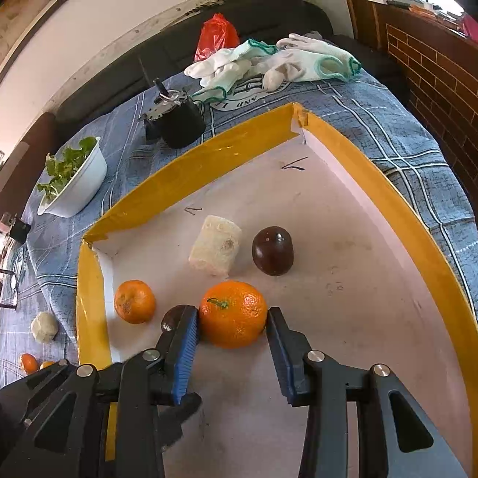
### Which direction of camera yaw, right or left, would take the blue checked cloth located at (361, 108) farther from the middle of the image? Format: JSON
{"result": "left"}

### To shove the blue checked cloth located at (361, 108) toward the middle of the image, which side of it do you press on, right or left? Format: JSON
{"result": "right"}

